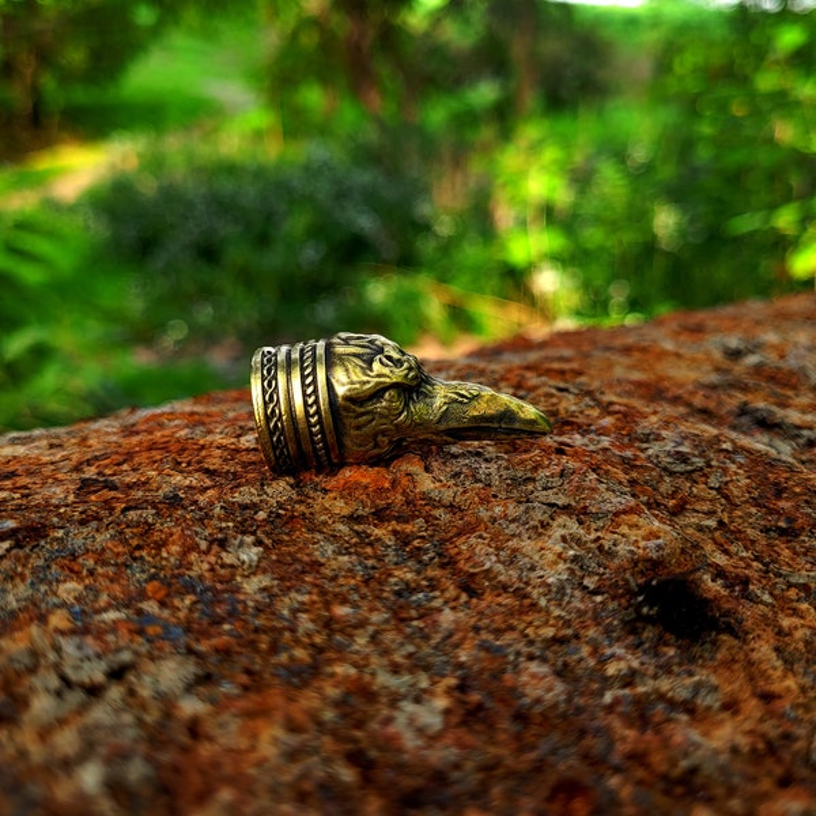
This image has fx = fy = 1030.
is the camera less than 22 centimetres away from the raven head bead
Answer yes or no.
yes
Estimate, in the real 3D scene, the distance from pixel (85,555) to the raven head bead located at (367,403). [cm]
3.2
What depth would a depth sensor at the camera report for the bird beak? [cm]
11.2
